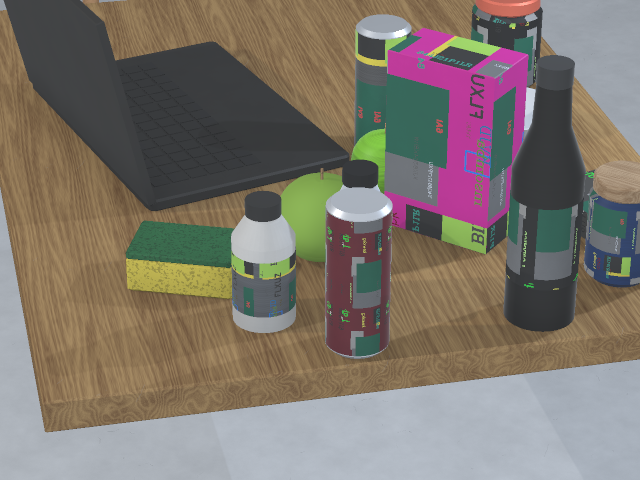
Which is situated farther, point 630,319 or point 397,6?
point 397,6

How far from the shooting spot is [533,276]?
5.293ft

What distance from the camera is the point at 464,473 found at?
271.5 cm

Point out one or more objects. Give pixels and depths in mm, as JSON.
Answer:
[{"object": "laptop", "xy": [173, 107], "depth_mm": 1987}]

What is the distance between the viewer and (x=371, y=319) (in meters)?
1.579

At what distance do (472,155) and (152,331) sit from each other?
0.320 metres

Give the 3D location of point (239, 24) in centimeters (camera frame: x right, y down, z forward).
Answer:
(-9.0, -24.2, 220.6)

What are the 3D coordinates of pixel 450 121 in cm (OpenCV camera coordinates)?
(11.4, -10.3, 171.1)

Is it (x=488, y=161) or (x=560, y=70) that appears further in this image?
(x=488, y=161)

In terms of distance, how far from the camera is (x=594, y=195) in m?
1.679

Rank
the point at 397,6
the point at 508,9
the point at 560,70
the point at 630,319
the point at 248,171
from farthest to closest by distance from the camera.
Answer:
the point at 397,6
the point at 508,9
the point at 248,171
the point at 630,319
the point at 560,70

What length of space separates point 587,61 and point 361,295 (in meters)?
2.458

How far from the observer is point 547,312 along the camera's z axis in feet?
5.343

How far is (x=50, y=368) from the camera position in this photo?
62.42 inches

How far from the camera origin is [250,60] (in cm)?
211.9

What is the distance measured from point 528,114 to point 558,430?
91.8cm

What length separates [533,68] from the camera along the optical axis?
2.046 meters

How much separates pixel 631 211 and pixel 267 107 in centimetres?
47.0
